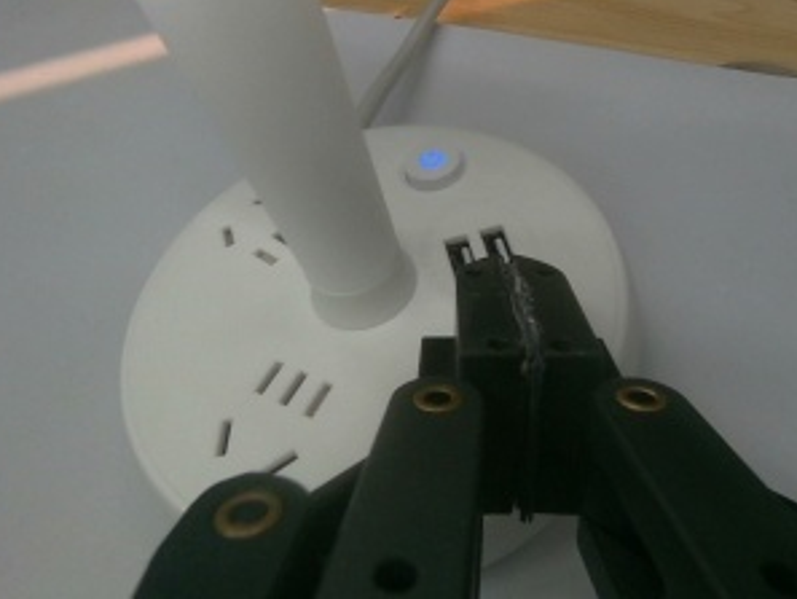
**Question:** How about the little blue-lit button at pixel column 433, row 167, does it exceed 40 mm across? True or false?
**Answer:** False.

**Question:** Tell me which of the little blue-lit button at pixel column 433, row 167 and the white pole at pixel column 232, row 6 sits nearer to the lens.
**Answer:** The white pole.

